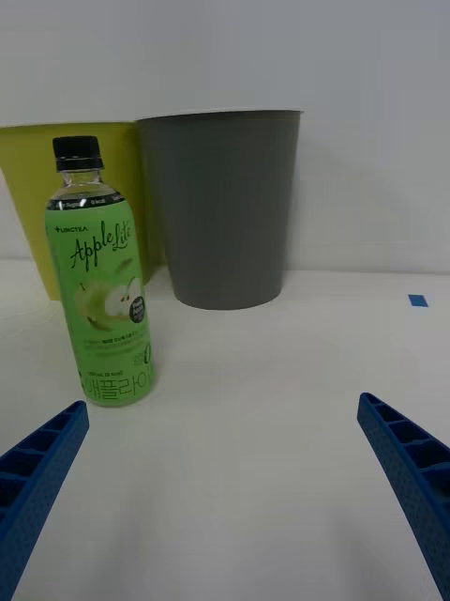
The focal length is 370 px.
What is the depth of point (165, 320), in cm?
45.7
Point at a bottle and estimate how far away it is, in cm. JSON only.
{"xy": [91, 237], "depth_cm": 24.6}
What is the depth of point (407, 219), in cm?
54.3
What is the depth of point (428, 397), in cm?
30.1
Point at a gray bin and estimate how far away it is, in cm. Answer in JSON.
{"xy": [222, 201], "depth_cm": 40.8}
